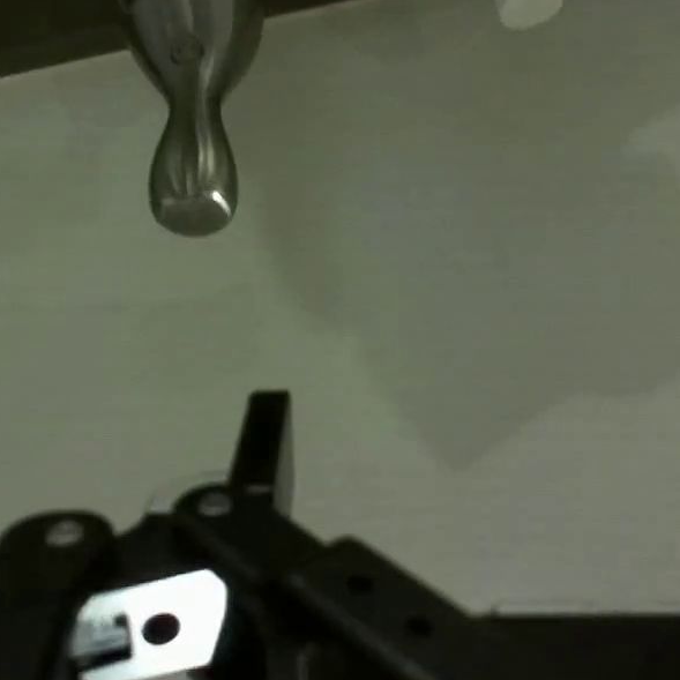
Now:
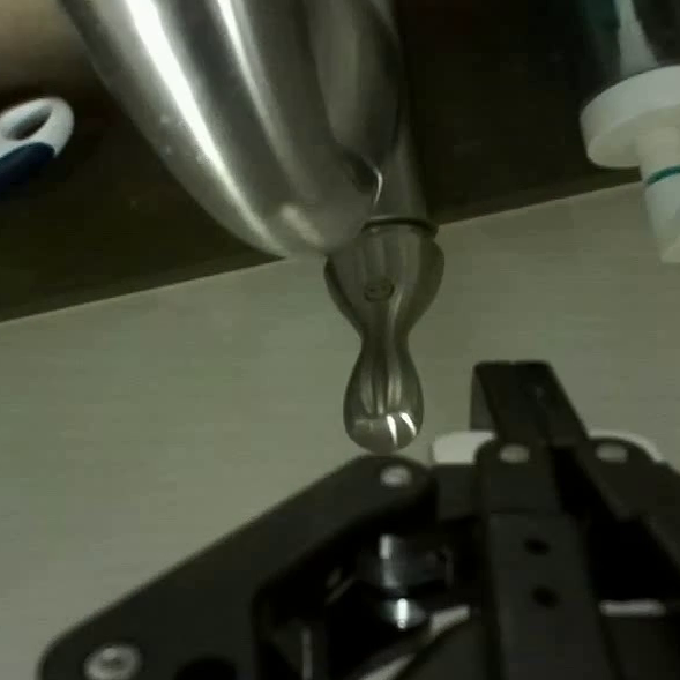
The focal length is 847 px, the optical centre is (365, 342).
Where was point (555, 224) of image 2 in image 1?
[400, 17]
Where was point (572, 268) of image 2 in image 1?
[417, 66]
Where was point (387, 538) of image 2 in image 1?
on the gripper
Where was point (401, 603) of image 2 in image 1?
moved
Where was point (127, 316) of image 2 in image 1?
out of view
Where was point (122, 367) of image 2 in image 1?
out of view
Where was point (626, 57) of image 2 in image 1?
out of view
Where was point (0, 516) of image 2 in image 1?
out of view
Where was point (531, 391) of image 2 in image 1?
on the gripper
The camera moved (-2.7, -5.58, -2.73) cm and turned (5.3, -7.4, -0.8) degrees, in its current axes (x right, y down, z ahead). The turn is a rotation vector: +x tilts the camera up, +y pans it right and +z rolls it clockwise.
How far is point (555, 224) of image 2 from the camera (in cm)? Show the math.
In image 1: (400, 17)
Lens distortion: small
Corrected for the turn = (400, 17) rotated by (-5.3, 7.4, 0.8) degrees = (512, 102)
Disparity in y = 102 - 224 = -122 px
Pixels from centre = 102 - 342 = -240 px
Depth = (focal length × move down - pixels from centre × move ahead) / disparity = (847 × (-5.58) - (-240) × (-2.73)) / (-122) = (-4726.26 - 655.2) / (-122) = -5381.46 / (-122) = 44.1 cm
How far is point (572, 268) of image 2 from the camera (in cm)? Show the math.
In image 1: (417, 66)
Lens distortion: small
Corrected for the turn = (417, 66) rotated by (-5.3, 7.4, 0.8) degrees = (529, 148)
Disparity in y = 148 - 268 = -120 px
Pixels from centre = 148 - 342 = -194 px
Depth = (focal length × move down - pixels from centre × move ahead) / disparity = (847 × (-5.58) - (-194) × (-2.73)) / (-120) = (-4726.26 - 529.62) / (-120) = -5255.88 / (-120) = 43.8 cm
